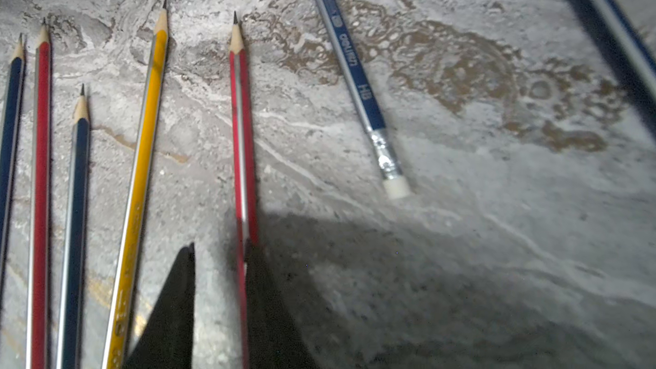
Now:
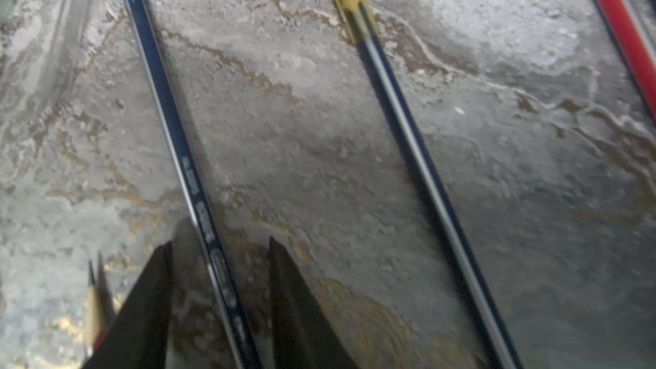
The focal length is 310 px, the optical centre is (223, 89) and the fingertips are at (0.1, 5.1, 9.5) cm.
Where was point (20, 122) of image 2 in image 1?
out of view
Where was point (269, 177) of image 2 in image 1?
out of view
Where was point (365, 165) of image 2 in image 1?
out of view
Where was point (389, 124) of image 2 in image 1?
out of view
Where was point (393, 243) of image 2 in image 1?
out of view
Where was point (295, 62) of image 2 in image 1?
out of view
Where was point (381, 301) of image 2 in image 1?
[486, 35]
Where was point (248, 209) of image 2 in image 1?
out of view
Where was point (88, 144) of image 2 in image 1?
out of view
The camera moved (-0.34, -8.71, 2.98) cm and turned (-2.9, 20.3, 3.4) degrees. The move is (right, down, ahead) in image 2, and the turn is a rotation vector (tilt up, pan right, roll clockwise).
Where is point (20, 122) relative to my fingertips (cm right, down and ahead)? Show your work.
In image 1: out of view, so can't triangulate
Depth by eye: about 11.2 cm
Right of the camera = (x - centre x) * depth / focal length = (20 - 223) * 11.2 / 310 = -7.3 cm
Down from the camera = (y - centre y) * depth / focal length = (122 - 89) * 11.2 / 310 = 1.2 cm
From the fingertips = (right, down, depth) - fingertips = (-7.3, 1.2, 11.2) - (0.1, 5.1, 9.5) = (-7.4, -3.9, 1.7) cm
Would the fingertips close on that exact spot? no
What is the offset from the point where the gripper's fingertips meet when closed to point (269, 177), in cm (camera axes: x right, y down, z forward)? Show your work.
In image 1: out of view, so can't triangulate
Depth by eye: about 10.5 cm
Right of the camera: about 1.6 cm
Down from the camera: about 2.8 cm
From the fingertips = (right, down, depth) - fingertips = (1.6, 2.8, 10.5) - (0.1, 5.1, 9.5) = (1.5, -2.3, 1.0) cm
Would the fingertips close on that exact spot? no
